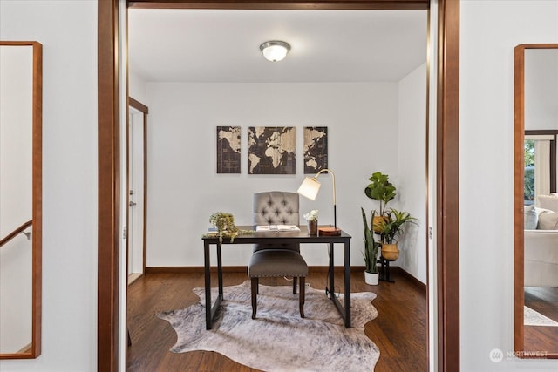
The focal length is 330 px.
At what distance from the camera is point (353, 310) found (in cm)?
299

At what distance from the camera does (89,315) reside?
1486mm

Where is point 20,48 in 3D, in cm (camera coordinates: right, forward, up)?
(-113, 145, 60)

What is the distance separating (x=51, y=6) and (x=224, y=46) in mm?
1705

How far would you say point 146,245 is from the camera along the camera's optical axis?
4.20 meters

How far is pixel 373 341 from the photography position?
2.40 m

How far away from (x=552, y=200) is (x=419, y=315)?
182 centimetres

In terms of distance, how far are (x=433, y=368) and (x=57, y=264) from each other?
5.86ft

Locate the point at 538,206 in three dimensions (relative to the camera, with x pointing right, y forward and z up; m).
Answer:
(1.14, 1.46, -0.09)

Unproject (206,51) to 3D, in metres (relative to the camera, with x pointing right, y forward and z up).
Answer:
(-0.69, 3.16, 1.28)

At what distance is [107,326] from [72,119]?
0.93 m

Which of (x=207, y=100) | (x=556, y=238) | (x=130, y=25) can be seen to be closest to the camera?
(x=556, y=238)

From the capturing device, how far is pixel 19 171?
4.75 feet

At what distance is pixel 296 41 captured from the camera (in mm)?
2912

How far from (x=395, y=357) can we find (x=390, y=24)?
2.43m

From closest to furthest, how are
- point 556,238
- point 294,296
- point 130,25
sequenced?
point 556,238
point 130,25
point 294,296

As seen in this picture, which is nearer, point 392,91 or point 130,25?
point 130,25

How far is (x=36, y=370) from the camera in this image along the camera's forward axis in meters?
1.48

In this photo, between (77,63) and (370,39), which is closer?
(77,63)

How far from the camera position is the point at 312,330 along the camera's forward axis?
8.39 feet

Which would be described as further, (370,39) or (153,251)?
(153,251)

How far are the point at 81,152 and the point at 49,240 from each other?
420 millimetres

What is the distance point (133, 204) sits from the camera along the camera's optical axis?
4.11 meters
